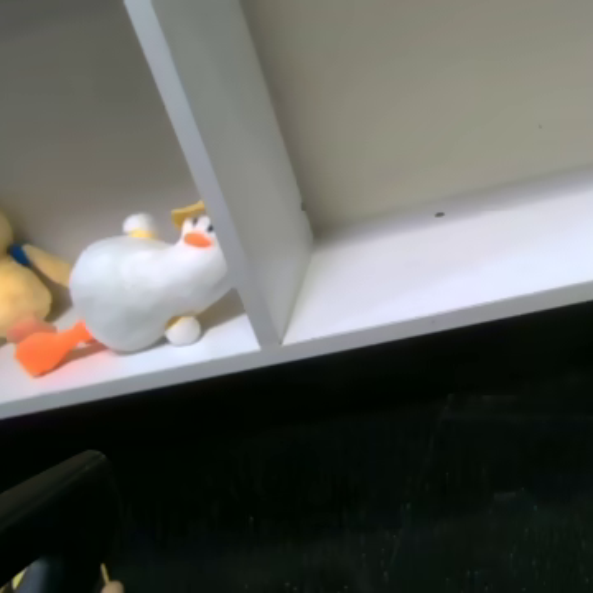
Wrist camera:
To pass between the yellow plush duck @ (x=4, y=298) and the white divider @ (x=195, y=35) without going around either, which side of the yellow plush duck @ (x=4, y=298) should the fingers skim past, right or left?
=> Right.
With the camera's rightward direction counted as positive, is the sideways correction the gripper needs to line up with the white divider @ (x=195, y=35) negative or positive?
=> Negative.
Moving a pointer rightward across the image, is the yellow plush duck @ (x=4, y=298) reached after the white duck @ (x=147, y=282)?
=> No.
